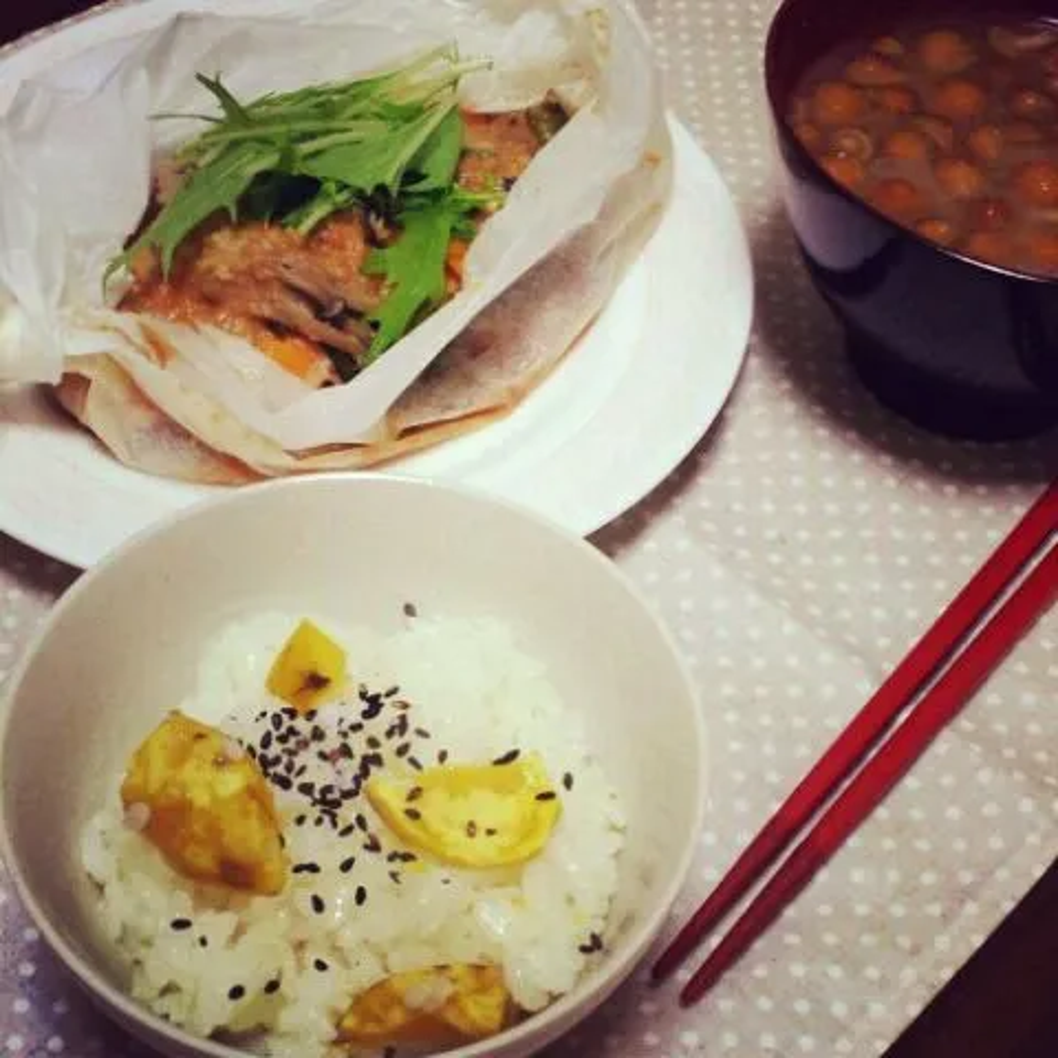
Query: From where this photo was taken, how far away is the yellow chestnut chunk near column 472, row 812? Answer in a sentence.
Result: The depth is 39.0 cm.
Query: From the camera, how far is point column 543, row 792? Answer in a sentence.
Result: That's 39.4 cm.
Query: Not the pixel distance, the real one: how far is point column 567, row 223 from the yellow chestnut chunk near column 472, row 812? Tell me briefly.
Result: Just about 16.1 cm.
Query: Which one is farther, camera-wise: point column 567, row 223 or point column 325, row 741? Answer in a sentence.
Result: My answer is point column 567, row 223.
